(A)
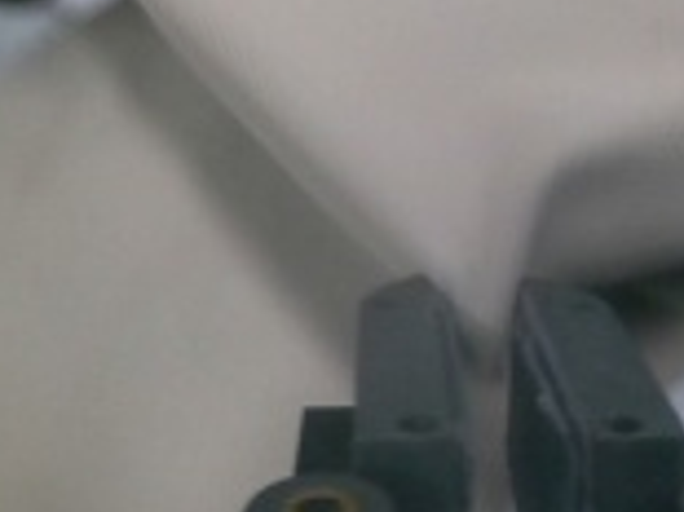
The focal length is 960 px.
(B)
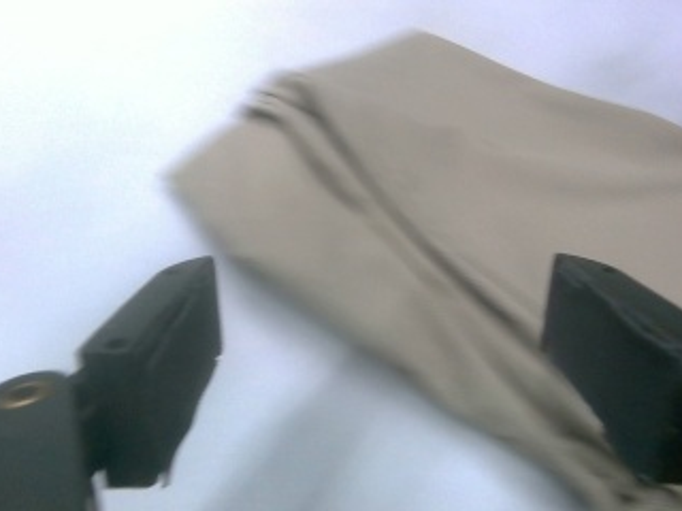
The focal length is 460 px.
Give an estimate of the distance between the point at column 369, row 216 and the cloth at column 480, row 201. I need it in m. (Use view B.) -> Looks like 0.051 m.
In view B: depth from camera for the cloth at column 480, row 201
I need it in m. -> The camera is 0.209 m from the cloth at column 480, row 201.
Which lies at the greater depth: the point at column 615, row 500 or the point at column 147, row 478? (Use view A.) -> The point at column 147, row 478 lies farther out.
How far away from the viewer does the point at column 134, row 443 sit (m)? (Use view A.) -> Somewhere near 0.119 m.
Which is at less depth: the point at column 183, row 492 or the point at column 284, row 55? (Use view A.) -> It looks like the point at column 183, row 492 is nearer.
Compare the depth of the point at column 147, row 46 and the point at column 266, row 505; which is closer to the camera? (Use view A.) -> Looks like the point at column 266, row 505.
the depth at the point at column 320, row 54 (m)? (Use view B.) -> Roughly 0.287 m from the viewpoint.
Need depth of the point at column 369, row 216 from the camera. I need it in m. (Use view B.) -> Approximately 0.201 m.
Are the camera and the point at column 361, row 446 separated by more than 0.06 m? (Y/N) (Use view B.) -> Y
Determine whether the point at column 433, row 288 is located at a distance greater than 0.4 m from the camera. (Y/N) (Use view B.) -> N
